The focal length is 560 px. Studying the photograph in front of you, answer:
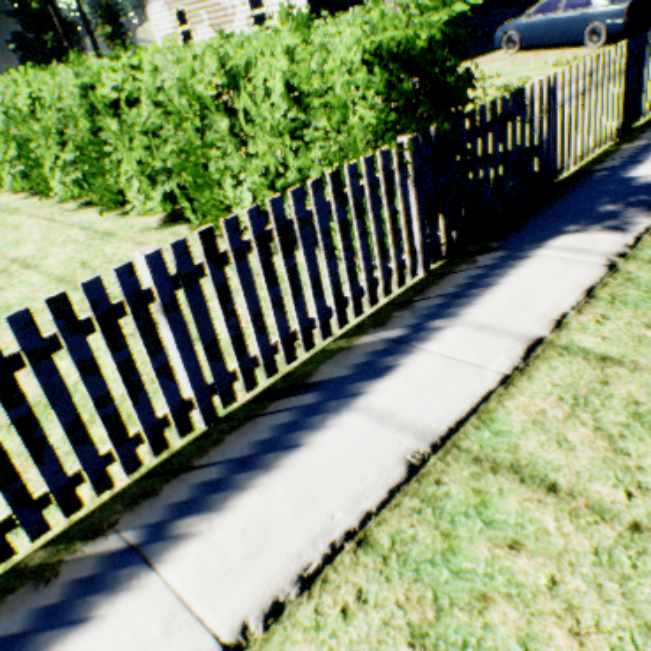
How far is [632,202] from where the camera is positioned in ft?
18.7

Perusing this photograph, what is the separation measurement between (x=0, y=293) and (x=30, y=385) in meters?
2.79

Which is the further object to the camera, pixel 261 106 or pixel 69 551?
pixel 261 106

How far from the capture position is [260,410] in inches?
149

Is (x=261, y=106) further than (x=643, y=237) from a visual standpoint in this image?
Yes

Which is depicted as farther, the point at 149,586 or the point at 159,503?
the point at 159,503

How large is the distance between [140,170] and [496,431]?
239 inches

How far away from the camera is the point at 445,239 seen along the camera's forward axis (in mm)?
5362

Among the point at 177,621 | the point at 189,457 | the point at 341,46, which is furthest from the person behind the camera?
the point at 341,46

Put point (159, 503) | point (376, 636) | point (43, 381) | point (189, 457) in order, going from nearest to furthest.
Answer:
1. point (376, 636)
2. point (43, 381)
3. point (159, 503)
4. point (189, 457)

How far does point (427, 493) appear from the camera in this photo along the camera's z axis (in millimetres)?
2890

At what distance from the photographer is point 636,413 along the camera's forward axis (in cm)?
309

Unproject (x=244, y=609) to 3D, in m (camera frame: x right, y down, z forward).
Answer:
(-0.36, 1.25, 2.53)

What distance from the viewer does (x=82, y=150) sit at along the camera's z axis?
28.1 ft

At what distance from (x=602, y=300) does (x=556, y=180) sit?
3.34 metres

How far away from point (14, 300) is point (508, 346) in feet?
18.7

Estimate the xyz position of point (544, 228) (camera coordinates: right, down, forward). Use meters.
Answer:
(2.17, -0.96, 5.52)

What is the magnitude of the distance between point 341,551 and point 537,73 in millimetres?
15087

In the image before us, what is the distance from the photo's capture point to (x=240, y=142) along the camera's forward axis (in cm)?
617

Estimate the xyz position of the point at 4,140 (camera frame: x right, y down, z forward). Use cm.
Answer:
(-619, -358, 1098)

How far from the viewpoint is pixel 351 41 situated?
186 inches

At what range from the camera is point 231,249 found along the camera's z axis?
12.0ft

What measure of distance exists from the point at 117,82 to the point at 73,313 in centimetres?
568
